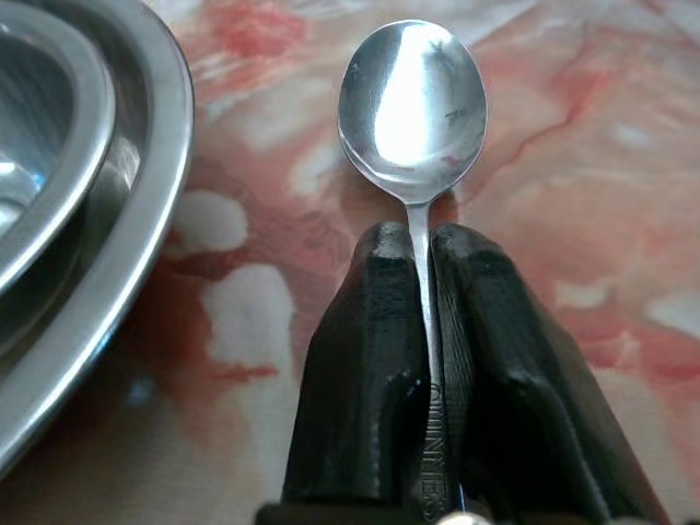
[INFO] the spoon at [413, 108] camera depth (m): 0.13
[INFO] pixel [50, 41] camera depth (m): 0.11
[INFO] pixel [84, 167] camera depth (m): 0.09
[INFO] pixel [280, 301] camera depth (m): 0.11
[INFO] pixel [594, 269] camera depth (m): 0.12
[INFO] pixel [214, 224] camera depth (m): 0.12
